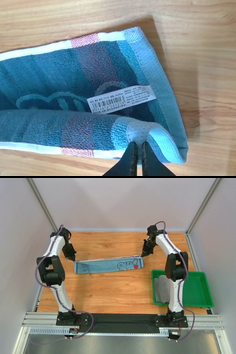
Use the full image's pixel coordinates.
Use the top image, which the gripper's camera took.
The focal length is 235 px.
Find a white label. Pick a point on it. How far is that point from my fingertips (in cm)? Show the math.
Where the fingertips would meet: pixel (140, 145), depth ~ 14.9 cm
White label: pixel (121, 97), depth ~ 19.6 cm
Forward = object depth - fingertip depth = 19.6 - 14.9 = 4.7 cm
Right of the fingertips ~ -1.6 cm
Down from the fingertips ~ -3.4 cm
Distance = sqrt(forward**2 + right**2 + down**2) = sqrt(4.7**2 + (-1.6)**2 + (-3.4)**2) = 6.0 cm
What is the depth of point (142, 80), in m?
0.189
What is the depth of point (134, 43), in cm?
17.0
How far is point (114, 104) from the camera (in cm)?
19.9
